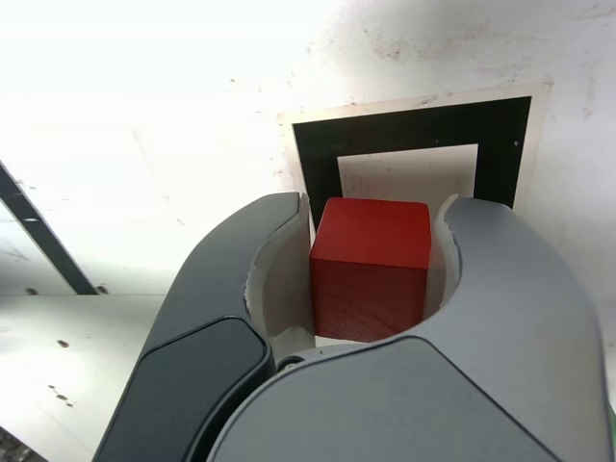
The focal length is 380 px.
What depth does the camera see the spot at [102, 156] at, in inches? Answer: 7.7 inches.
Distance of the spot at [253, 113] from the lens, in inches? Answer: 6.6 inches.
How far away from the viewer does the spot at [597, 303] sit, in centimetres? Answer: 20.6 centimetres.
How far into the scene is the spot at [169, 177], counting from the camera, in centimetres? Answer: 19.7 centimetres.
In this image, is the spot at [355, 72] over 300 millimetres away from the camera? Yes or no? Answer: No.
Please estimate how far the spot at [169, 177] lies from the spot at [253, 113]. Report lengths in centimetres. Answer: 6.1 centimetres.
